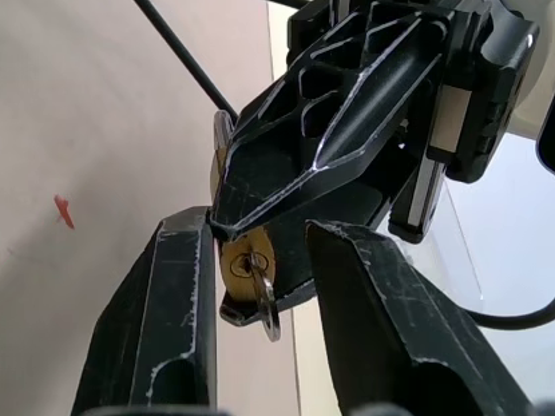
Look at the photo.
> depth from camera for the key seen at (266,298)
Approx. 10.9 cm.
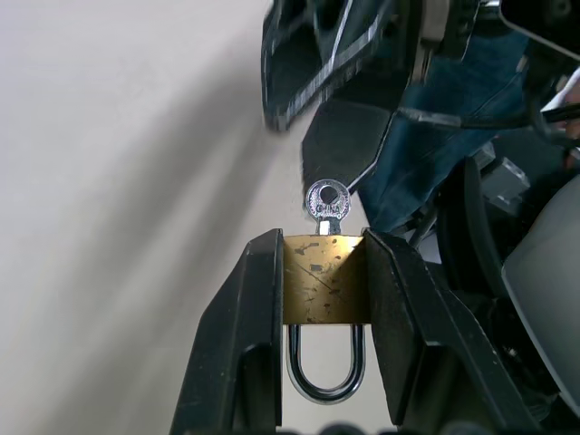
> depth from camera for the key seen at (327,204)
Approx. 10.6 cm.
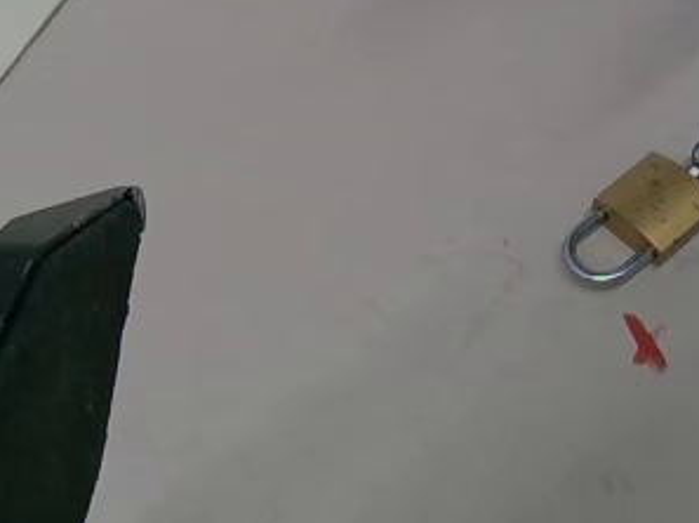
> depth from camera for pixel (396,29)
Approx. 27.2 cm.
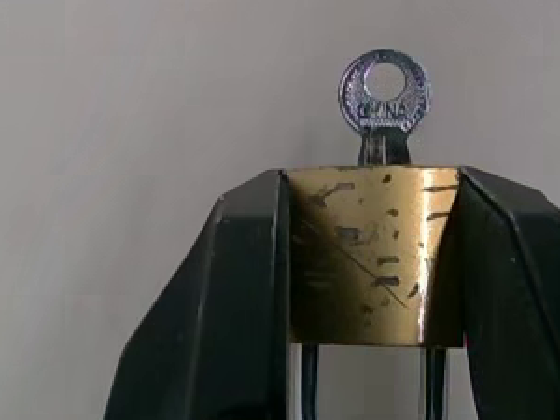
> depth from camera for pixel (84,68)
Approx. 14.0 cm.
